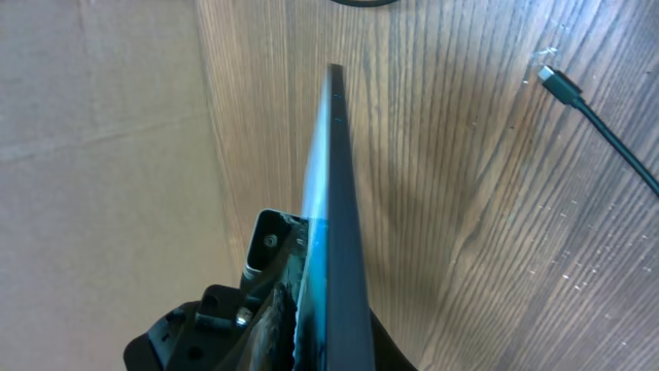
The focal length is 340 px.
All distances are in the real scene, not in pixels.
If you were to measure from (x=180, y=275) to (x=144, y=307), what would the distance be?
0.07 metres

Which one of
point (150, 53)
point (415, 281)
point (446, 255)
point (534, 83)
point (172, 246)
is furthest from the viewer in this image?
point (172, 246)

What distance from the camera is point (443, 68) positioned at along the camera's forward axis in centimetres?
25.7

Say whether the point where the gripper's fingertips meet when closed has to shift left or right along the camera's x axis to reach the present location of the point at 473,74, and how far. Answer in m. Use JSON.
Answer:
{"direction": "right", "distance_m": 0.109}

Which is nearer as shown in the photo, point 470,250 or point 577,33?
point 577,33

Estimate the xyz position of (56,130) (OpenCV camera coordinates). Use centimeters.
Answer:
(-29.2, -5.8, 35.8)

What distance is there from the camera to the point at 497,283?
0.30 metres

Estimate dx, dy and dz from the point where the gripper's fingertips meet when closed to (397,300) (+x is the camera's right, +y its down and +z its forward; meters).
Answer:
(0.084, 0.102, 0.298)

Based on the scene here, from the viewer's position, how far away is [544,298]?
278mm

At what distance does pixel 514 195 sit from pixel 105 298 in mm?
530

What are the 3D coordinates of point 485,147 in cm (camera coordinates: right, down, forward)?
(12.5, -2.8, 26.1)

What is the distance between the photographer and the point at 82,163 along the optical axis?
0.39 m

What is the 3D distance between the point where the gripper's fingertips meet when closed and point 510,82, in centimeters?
21.7

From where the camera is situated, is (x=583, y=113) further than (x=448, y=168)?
No

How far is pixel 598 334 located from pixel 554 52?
0.724 feet

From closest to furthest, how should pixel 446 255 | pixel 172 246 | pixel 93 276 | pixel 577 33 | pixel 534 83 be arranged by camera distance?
1. pixel 577 33
2. pixel 534 83
3. pixel 446 255
4. pixel 93 276
5. pixel 172 246

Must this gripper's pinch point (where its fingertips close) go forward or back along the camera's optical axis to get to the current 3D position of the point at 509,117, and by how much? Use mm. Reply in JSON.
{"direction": "forward", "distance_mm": 147}

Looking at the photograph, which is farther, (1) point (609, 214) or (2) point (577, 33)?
(1) point (609, 214)

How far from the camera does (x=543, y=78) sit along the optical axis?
0.22 meters

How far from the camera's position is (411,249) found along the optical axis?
34.9 cm

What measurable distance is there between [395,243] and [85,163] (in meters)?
0.37

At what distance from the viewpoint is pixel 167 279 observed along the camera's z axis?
54.3 cm

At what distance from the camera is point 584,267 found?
24.9cm

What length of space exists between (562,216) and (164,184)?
470 millimetres

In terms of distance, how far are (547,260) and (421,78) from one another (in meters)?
0.18

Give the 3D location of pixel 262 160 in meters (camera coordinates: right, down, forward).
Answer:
(-0.087, -0.033, 0.454)

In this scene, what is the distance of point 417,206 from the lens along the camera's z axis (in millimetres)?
323
